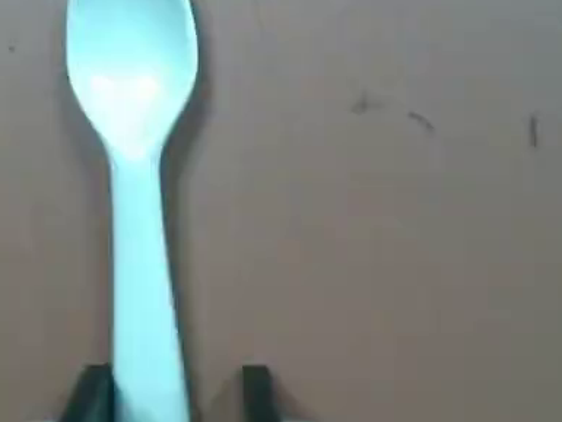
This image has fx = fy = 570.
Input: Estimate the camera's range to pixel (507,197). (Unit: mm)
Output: Approximately 147 mm.
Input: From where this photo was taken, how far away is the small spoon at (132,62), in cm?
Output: Approximately 13 cm.
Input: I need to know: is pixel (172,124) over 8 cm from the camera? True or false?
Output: True.
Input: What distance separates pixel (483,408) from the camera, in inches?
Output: Approximately 6 in.
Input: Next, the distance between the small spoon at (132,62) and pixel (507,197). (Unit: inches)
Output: Approximately 4 in.
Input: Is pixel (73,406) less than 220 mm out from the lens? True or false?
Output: True.
